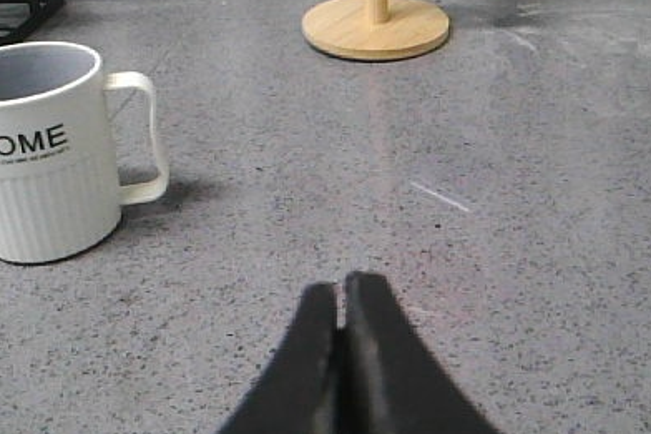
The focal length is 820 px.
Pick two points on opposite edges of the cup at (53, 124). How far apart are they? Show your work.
Actual size ~ 11.6 cm
Endpoints: (26, 43), (94, 243)
Size in pixels = sqrt((94 - 26)**2 + (243 - 43)**2) = 211 px
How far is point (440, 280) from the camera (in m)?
0.405
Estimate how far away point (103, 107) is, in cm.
43.2
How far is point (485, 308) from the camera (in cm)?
38.4
